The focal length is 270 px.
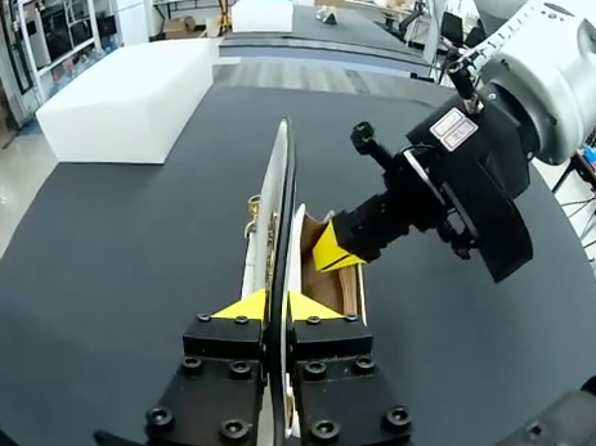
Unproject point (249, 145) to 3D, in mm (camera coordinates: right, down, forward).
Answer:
(-97, -154, 524)

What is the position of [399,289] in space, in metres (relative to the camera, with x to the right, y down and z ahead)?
(0.142, 0.095, 0.355)

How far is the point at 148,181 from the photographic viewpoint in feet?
1.435

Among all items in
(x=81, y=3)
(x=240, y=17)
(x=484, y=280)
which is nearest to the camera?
(x=484, y=280)

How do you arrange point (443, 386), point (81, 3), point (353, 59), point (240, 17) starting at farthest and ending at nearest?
point (81, 3), point (240, 17), point (353, 59), point (443, 386)

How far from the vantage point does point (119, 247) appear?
1.143 ft

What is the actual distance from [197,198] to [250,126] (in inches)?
9.20

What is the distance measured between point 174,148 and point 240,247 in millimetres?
280

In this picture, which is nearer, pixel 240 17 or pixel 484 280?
pixel 484 280

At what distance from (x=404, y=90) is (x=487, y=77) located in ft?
2.575

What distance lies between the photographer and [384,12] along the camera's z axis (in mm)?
3702

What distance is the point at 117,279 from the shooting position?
1.037 feet

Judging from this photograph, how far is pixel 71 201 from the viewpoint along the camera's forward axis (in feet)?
1.268

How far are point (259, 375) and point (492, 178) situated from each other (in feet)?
0.472

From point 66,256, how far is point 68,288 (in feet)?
0.206

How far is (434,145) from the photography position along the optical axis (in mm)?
154

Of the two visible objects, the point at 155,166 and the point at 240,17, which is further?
the point at 240,17

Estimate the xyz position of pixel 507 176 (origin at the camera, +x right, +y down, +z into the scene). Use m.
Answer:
(0.116, -0.021, 0.115)

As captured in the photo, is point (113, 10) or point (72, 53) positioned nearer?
point (72, 53)

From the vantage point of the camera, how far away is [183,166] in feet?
1.540

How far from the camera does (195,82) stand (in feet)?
1.826

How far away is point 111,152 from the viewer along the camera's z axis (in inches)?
17.13

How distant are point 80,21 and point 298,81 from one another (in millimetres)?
3769
